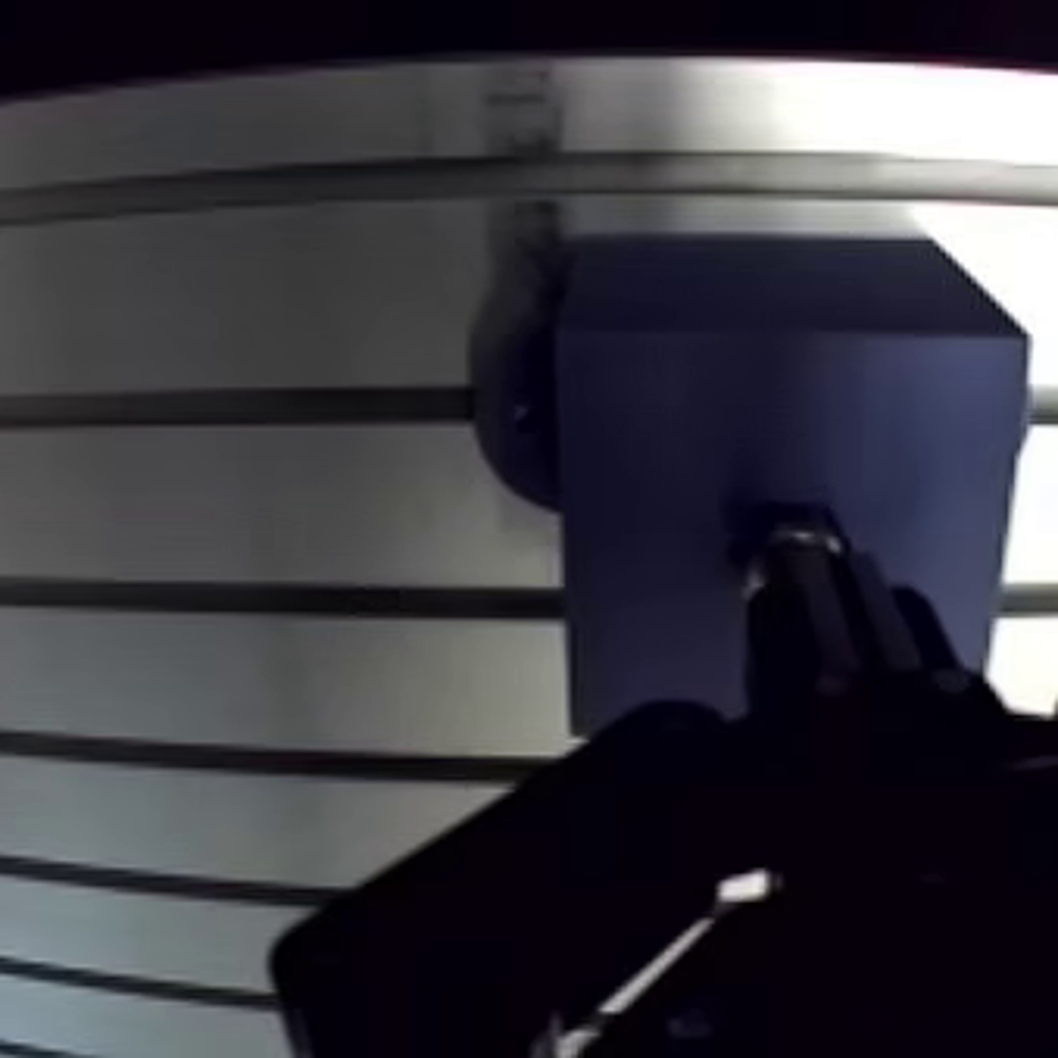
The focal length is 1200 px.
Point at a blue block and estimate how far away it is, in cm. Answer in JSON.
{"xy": [791, 372], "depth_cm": 18.2}
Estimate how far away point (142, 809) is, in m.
0.312
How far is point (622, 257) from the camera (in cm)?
22.2
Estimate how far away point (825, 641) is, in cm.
14.9
